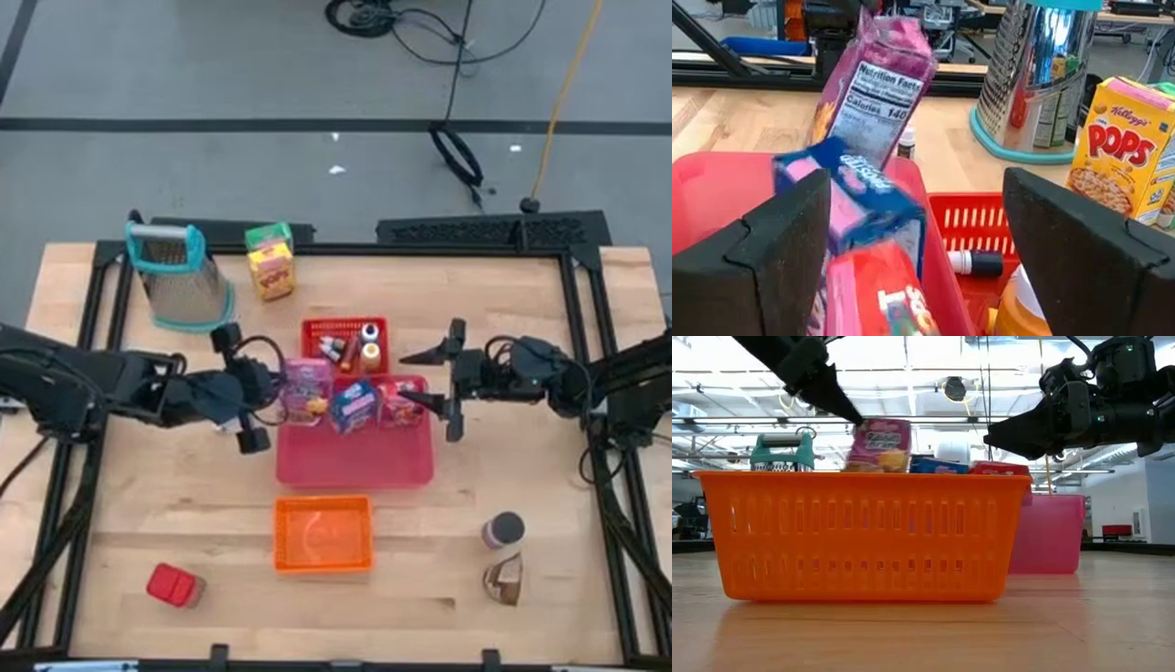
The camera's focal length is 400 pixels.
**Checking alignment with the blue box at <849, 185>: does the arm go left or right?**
left

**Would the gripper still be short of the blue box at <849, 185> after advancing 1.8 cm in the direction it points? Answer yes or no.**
yes

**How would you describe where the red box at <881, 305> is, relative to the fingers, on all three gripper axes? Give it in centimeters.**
1.0 cm to the left, 3.0 cm down and 1.3 cm back

